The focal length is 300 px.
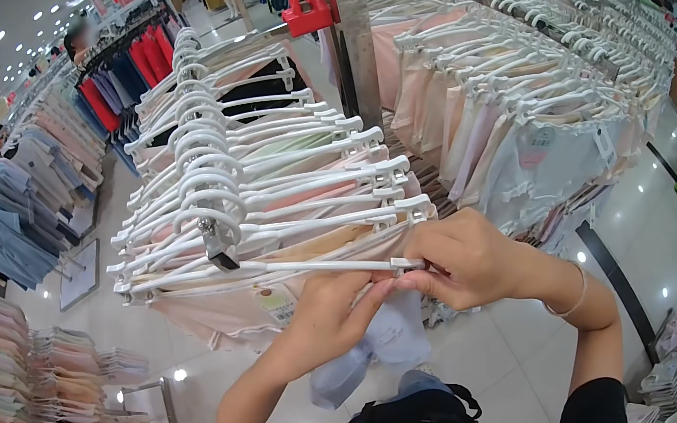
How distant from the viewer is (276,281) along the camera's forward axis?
0.822 feet

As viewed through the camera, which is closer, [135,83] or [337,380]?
[337,380]

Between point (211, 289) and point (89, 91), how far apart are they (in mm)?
1194

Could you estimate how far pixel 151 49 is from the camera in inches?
35.17

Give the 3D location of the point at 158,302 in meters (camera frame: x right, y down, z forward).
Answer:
(-0.179, 0.088, 0.248)

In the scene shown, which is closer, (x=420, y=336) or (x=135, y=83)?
(x=420, y=336)

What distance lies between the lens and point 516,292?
187 millimetres

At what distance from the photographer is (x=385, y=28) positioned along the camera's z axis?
46.6 cm

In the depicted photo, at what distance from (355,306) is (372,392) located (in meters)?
1.099

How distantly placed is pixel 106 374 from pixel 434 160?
1396 mm

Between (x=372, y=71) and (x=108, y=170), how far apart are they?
273.0 centimetres

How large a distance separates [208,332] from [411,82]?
43.5 cm

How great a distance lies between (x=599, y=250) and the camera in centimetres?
116.0

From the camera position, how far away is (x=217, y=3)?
145.01 inches

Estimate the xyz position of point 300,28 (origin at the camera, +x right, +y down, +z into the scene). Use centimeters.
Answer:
(-4.1, -22.2, 30.9)

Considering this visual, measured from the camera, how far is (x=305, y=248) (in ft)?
0.890

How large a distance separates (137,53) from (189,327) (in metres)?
1.131

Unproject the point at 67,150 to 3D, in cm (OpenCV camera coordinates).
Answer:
(-196.9, -51.8, 148.0)

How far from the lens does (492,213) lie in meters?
0.383

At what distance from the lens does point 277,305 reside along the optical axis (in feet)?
0.899
